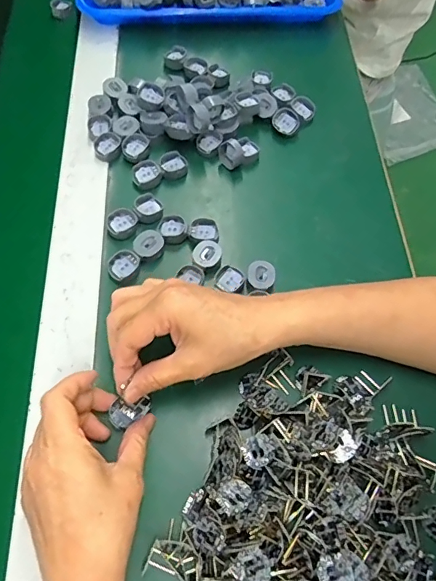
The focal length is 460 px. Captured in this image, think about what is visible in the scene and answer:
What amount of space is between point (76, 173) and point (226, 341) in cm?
26.2

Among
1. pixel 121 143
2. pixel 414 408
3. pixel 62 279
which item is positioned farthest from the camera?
pixel 121 143

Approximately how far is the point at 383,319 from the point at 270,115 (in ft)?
0.903

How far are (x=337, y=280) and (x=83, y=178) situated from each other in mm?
273

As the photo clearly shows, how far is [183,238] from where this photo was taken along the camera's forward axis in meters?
0.437

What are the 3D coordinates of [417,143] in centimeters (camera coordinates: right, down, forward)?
(63.9, -47.1, 146.5)

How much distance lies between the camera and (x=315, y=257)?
44.3 centimetres

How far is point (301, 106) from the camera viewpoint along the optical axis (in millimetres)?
515

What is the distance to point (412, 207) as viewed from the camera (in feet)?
4.730

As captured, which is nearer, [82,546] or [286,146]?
[82,546]

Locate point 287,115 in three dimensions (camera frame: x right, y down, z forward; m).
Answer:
(0.076, -0.192, 0.501)

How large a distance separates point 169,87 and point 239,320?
29.5 centimetres

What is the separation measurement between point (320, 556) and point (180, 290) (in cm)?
20.3

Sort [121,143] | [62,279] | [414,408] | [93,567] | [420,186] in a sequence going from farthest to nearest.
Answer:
[420,186]
[121,143]
[62,279]
[414,408]
[93,567]

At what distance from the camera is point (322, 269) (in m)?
0.437

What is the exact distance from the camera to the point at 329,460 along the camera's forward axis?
34.0 centimetres

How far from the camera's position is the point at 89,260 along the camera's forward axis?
42.4cm

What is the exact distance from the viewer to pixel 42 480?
285mm

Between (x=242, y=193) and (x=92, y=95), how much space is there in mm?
205

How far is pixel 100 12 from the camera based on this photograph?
1.825ft

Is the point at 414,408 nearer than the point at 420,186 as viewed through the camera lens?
Yes

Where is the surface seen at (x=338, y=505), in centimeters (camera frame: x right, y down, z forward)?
(8.4, 14.9, 31.8)

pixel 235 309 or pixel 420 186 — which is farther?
pixel 420 186
